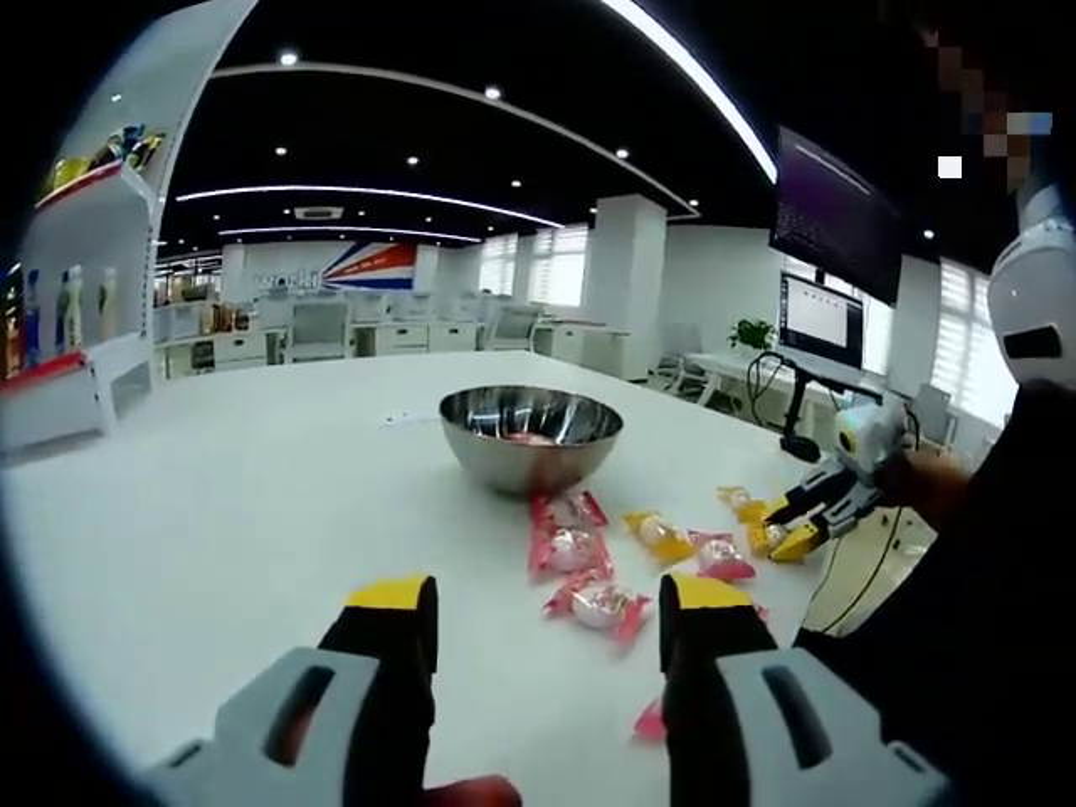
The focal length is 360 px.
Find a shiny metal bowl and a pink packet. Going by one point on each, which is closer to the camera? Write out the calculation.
Shiny metal bowl: at (550, 458), depth ≈ 30.7 cm
Pink packet: at (599, 604), depth ≈ 21.3 cm
Comparison: 21.3 < 30.7
Answer: pink packet
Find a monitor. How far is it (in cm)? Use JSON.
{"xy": [819, 318], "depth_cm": 78.8}
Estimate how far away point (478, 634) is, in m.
0.199
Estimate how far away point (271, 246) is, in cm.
492.7
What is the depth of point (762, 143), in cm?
181.9
